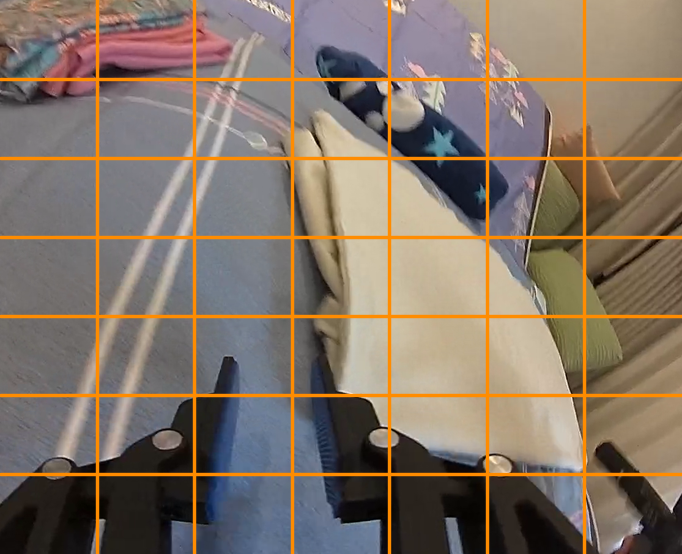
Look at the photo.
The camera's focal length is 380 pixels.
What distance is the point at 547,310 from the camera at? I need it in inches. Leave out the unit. 48.4
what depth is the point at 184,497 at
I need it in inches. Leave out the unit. 2.4
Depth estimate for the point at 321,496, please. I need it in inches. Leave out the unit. 5.0
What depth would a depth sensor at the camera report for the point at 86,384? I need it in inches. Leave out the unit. 3.7
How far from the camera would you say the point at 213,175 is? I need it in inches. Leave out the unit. 7.7
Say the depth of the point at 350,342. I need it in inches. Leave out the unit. 6.5
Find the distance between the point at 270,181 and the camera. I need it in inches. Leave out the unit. 9.0
